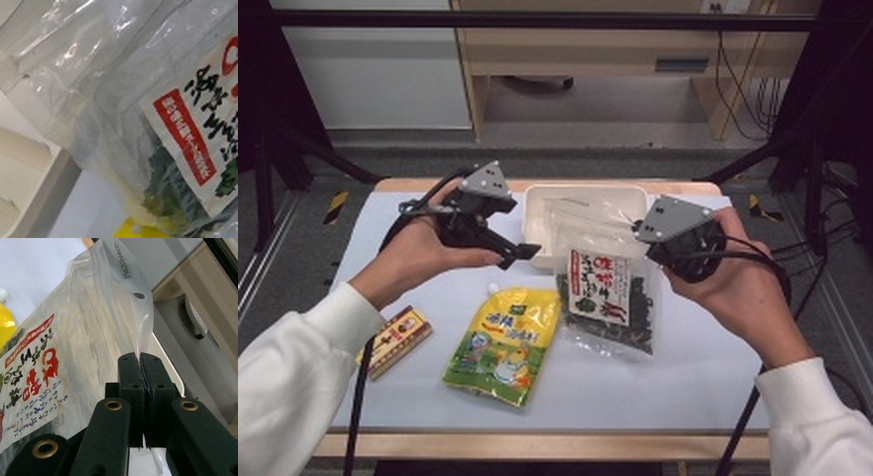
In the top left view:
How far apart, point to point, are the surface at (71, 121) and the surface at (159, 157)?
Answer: ~5.0 centimeters
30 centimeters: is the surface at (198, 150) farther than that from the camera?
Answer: no
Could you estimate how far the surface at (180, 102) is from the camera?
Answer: ~18.2 centimeters
